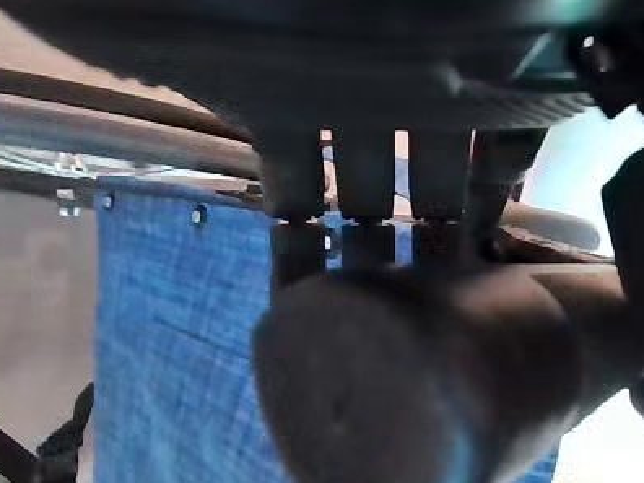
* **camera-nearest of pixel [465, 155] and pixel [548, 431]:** pixel [548, 431]
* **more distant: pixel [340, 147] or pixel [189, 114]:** pixel [189, 114]
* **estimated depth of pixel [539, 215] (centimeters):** 15.5
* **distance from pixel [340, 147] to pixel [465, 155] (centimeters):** 2.9
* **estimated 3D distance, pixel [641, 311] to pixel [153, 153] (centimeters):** 25.9
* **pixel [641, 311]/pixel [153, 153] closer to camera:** pixel [641, 311]
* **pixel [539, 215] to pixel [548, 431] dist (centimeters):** 11.2
